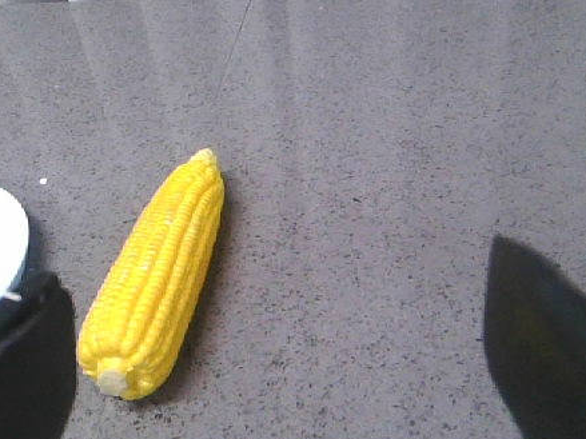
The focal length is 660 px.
side offset from the jaws to the corn ... left 6.7 centimeters
TCP approach distance the corn ... 16.6 centimeters
